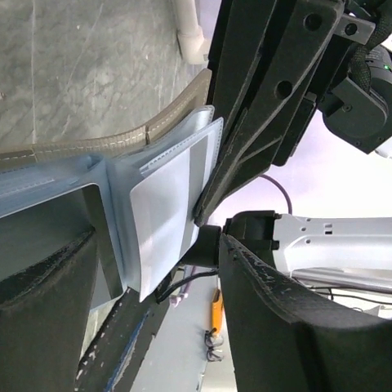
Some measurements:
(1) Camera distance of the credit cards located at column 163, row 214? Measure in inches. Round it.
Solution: 6 inches
